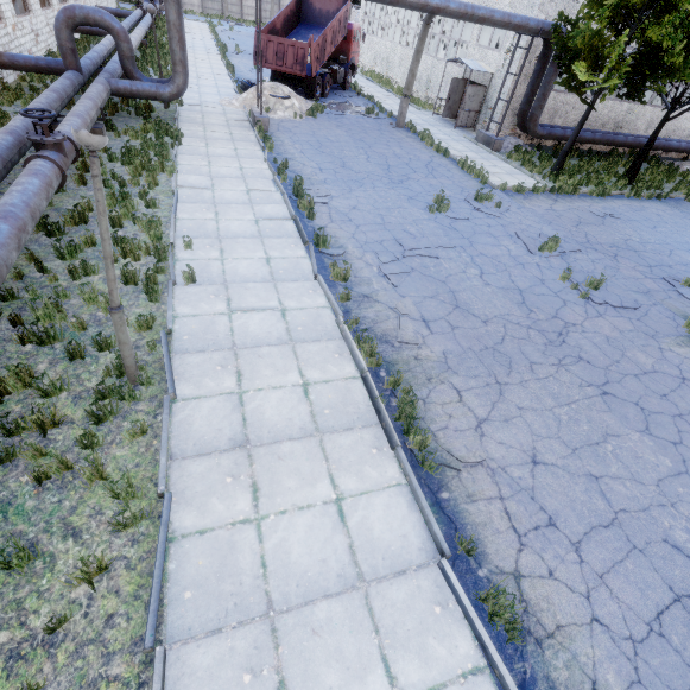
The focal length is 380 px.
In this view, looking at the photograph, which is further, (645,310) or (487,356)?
(645,310)

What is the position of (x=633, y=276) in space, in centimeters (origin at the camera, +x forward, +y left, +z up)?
(1115, -853, 203)

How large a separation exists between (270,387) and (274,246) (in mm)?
4603

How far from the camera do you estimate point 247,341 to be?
6.76 m

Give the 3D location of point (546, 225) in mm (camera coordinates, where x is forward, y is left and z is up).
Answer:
(13248, -7067, 4184)

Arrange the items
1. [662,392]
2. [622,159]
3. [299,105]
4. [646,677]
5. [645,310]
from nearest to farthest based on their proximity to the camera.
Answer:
[646,677], [662,392], [645,310], [299,105], [622,159]

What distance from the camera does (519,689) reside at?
3654mm

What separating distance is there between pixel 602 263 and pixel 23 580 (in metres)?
14.3

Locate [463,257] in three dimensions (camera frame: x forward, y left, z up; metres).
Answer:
(10.46, -3.28, 2.41)

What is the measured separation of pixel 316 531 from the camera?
4498 millimetres

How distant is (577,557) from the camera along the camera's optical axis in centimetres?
470

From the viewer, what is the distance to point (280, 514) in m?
4.59

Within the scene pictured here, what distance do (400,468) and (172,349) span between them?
163 inches

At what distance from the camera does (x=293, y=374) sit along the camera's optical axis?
6321 millimetres

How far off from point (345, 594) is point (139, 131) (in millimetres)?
16326

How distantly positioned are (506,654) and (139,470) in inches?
181

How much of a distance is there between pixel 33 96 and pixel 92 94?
510 cm

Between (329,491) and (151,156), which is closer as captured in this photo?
(329,491)

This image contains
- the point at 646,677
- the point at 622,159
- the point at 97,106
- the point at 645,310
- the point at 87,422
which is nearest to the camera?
the point at 646,677

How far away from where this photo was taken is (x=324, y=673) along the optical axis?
3547mm

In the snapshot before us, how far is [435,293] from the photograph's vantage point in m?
8.83

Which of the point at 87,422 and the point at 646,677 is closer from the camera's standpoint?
the point at 646,677

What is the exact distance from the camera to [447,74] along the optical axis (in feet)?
83.9
